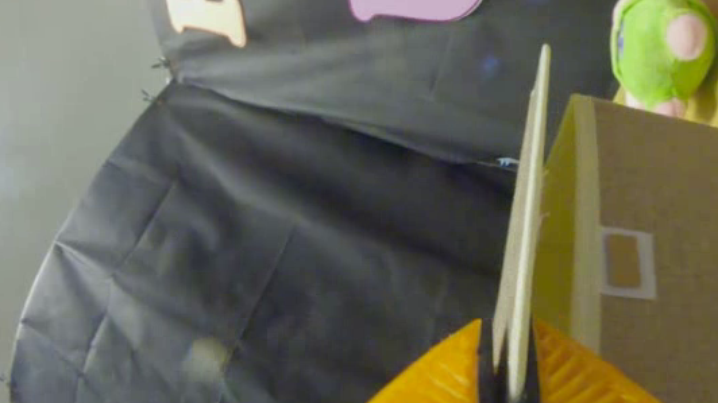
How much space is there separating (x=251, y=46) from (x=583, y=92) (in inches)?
34.98

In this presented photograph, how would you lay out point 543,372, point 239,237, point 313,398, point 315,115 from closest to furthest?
point 543,372 → point 313,398 → point 239,237 → point 315,115

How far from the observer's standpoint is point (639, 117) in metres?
0.219

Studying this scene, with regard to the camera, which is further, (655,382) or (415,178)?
(415,178)

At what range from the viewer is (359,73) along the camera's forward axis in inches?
42.16

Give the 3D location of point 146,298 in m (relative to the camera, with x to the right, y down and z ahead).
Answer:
(-0.514, 0.263, 0.930)

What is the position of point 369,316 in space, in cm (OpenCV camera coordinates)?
(0.9, 26.3, 87.3)

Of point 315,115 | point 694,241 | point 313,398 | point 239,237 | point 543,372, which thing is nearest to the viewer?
point 543,372

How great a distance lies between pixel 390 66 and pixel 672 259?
37.40 inches

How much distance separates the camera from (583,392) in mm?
90

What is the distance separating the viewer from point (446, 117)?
1.078 metres

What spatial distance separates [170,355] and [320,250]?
0.450 metres

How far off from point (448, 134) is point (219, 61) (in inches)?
29.45

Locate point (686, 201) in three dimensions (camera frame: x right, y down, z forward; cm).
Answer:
(15.9, 0.4, 17.6)

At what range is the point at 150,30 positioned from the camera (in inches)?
50.77

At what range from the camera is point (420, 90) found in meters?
1.038

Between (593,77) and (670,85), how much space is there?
1.814 ft

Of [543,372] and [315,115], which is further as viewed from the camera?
[315,115]

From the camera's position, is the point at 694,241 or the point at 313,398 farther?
the point at 313,398

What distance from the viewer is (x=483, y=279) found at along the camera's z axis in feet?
2.930

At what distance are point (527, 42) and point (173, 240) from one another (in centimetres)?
95.7

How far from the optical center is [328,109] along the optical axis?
1.229 metres

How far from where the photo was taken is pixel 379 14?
89.8 centimetres
